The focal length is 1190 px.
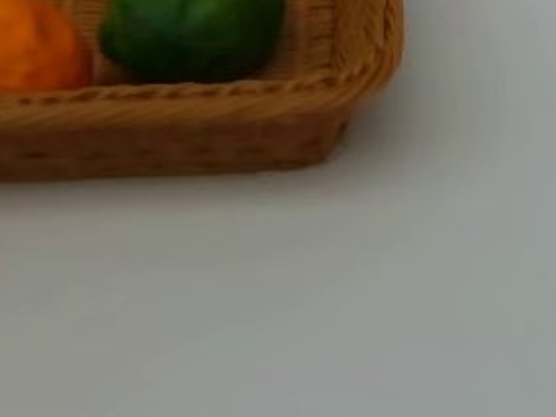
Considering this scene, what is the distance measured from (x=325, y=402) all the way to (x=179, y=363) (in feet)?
0.207

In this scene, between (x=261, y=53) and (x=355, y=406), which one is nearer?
(x=355, y=406)

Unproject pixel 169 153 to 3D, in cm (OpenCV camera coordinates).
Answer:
(-4.8, -2.4, 54.2)

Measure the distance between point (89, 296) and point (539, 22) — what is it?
27.8 cm

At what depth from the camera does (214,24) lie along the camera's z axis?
0.554 m

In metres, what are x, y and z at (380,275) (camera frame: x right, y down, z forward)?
(0.044, 0.028, 0.507)

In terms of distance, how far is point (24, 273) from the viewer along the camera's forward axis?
20.76 inches

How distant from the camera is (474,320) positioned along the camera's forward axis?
19.06 inches

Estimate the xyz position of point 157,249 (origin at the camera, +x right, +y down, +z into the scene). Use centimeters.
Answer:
(-5.3, 1.8, 53.0)

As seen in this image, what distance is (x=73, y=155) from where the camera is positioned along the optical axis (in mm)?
543

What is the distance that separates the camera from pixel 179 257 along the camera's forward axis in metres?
0.526

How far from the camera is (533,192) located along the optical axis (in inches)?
21.01

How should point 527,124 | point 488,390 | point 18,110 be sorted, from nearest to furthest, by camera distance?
point 488,390
point 18,110
point 527,124

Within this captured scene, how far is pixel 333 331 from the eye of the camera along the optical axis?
19.15 inches

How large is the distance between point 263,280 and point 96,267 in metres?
0.074

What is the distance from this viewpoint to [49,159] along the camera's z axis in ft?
1.793

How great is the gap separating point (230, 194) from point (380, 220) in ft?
0.234

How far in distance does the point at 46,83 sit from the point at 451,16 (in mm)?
223

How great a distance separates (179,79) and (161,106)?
0.073m

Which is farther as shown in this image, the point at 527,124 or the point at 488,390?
the point at 527,124

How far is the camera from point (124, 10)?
565 millimetres

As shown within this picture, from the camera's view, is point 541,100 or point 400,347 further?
point 541,100

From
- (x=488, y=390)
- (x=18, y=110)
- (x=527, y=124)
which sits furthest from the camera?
(x=527, y=124)
